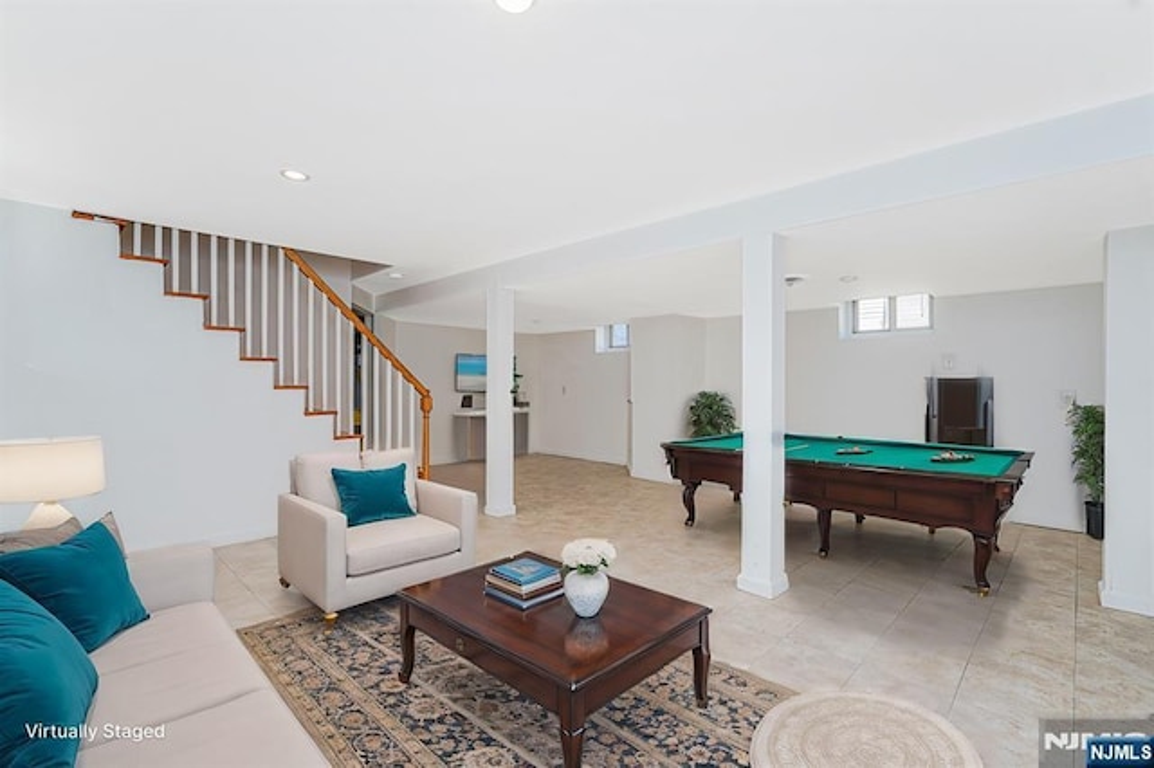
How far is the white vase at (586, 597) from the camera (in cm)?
220.5
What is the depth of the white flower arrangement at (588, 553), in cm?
220.7
